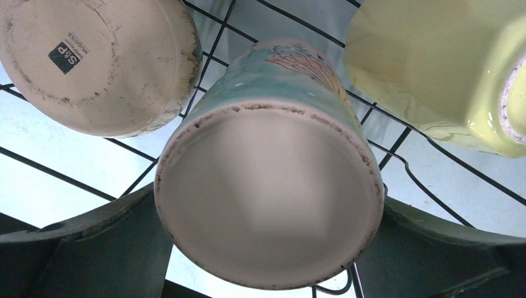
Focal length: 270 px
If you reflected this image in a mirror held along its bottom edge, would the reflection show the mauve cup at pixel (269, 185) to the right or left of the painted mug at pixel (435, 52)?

Left.

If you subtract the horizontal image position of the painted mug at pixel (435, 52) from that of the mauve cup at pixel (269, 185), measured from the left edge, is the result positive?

No.

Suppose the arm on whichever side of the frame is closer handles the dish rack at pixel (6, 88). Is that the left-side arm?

Yes.

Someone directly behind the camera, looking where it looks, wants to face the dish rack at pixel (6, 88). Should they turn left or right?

Left.

